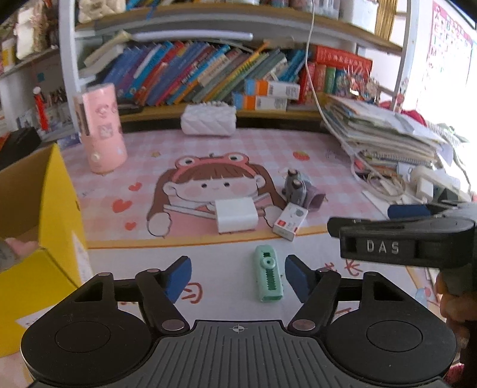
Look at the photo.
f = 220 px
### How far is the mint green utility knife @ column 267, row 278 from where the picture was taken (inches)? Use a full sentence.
Looking through the camera, the mint green utility knife @ column 267, row 278 is about 9 in away.

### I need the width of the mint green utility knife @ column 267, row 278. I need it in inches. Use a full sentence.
Side to side, the width of the mint green utility knife @ column 267, row 278 is about 1 in.

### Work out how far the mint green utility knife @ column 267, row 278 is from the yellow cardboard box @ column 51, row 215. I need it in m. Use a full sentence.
A straight line from the mint green utility knife @ column 267, row 278 to the yellow cardboard box @ column 51, row 215 would be 0.22 m long.

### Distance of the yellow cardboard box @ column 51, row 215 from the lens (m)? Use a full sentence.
The distance from the camera to the yellow cardboard box @ column 51, row 215 is 0.14 m.

